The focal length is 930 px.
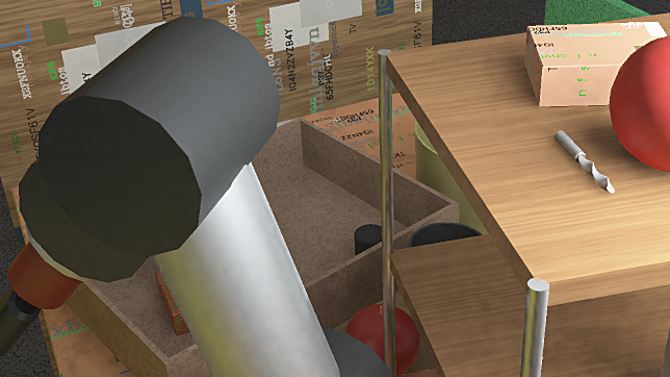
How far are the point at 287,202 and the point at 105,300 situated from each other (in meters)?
0.339

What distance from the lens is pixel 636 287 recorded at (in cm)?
48.3

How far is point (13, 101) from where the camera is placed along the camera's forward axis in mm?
1331

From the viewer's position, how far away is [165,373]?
894mm

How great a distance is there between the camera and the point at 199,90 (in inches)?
20.16

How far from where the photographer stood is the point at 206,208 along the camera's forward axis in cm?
51.1

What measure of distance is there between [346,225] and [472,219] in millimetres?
164

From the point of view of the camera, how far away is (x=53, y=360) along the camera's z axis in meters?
1.580

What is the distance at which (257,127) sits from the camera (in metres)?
0.553

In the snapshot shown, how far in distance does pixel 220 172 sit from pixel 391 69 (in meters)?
0.225

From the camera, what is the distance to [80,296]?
1027 mm

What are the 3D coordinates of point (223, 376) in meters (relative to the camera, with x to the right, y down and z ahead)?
(-0.071, 0.120, 0.595)

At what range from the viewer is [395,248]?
1048 mm

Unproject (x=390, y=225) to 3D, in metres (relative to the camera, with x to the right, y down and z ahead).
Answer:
(0.047, 0.031, 0.789)

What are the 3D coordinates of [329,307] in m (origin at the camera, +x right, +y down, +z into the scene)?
(-0.006, 0.129, 1.012)

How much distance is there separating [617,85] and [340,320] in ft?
1.844
